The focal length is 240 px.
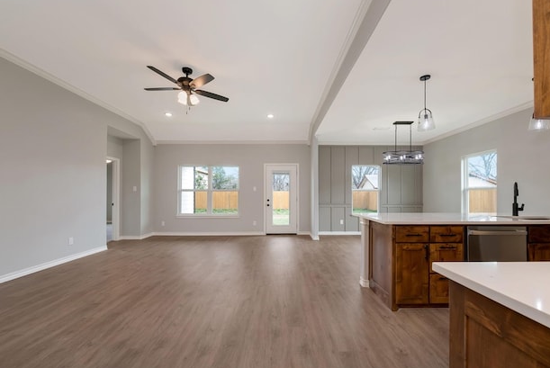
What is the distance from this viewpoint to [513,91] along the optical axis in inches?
136

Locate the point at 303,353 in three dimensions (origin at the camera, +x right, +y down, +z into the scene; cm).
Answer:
(21, 125, 177)

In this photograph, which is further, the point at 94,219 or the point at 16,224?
the point at 94,219

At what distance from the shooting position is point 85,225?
4.45 m

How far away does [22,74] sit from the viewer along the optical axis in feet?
10.9

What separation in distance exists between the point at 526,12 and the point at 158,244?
6537 millimetres

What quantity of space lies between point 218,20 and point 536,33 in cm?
248

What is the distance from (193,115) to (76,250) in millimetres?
3504

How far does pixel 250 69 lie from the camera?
11.2 feet

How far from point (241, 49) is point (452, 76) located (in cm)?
263

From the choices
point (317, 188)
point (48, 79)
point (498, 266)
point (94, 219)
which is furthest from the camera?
point (317, 188)

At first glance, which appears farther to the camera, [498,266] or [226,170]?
[226,170]

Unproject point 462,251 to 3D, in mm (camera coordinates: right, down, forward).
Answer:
(1940, 699, 2490)

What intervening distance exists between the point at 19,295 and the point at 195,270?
1.95m

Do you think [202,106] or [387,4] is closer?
[387,4]

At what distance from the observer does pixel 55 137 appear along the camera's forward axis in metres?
3.84

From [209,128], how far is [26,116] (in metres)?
3.57

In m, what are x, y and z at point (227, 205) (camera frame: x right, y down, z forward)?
(-1.37, 0.62, 6.89)

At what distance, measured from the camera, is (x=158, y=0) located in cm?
220

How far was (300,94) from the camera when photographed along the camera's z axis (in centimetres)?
430

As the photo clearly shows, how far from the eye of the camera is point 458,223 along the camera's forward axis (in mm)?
2465

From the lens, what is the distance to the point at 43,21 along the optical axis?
8.24 feet

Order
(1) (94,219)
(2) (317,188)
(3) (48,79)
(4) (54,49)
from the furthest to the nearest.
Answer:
(2) (317,188)
(1) (94,219)
(3) (48,79)
(4) (54,49)
